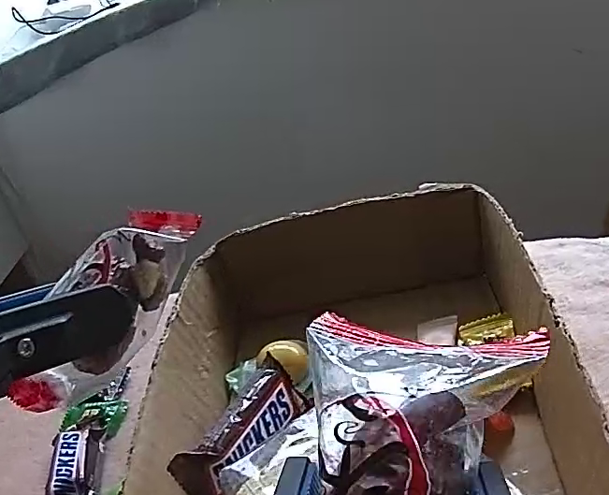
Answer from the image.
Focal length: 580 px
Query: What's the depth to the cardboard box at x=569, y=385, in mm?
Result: 194 millimetres.
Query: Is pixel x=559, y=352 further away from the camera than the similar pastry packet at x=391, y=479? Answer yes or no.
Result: Yes.
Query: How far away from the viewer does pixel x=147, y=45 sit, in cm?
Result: 74.9 centimetres.
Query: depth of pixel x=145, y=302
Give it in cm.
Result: 17.8 centimetres.
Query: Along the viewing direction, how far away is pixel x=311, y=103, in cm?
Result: 77.3 centimetres.
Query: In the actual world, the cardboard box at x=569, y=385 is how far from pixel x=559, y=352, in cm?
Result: 1.6 centimetres.
